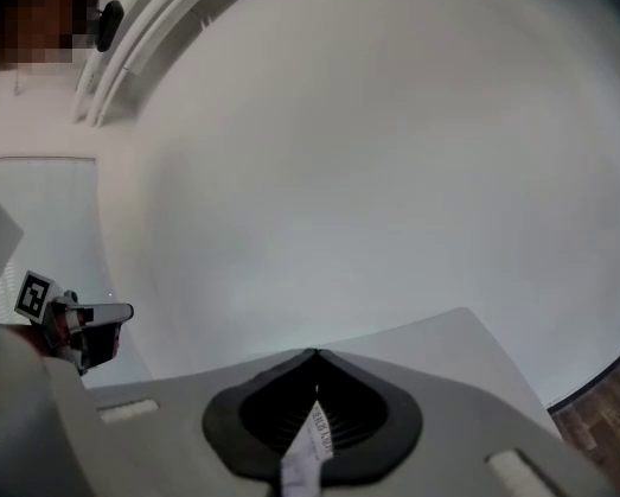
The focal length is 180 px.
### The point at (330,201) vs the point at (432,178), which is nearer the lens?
The point at (432,178)

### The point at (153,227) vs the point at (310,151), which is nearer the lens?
The point at (310,151)

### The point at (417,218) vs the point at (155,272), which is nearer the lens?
The point at (417,218)

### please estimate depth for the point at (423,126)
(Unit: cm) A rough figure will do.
~34 centimeters

